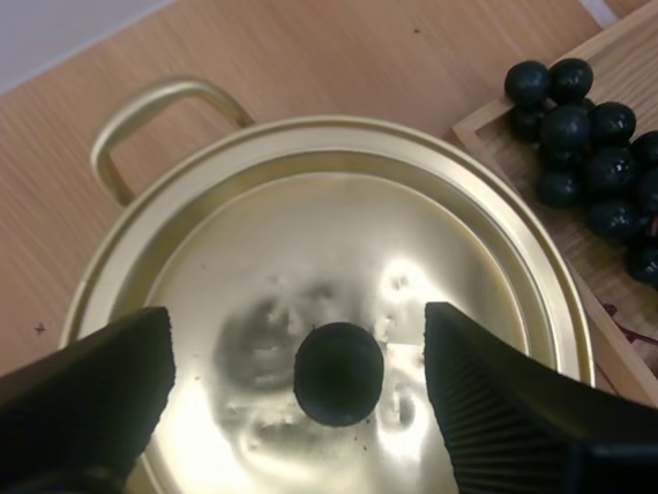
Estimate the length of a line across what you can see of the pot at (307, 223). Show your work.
Real span ≈ 16.6 cm
Edge pixels: (87, 273), (590, 351)
Apparent span = √((590 − 87)² + (351 − 273)²) = 509 px
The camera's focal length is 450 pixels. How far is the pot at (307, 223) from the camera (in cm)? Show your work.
Depth = focal length × real span ÷ apparent span = 450 × 16.6 ÷ 509 = 14.7 cm
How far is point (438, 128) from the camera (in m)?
0.240
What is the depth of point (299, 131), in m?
0.155
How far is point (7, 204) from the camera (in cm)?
21.9
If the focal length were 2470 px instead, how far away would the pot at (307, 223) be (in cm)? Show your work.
Depth = focal length × real span ÷ apparent span = 2470 × 16.6 ÷ 509 = 80.6 cm
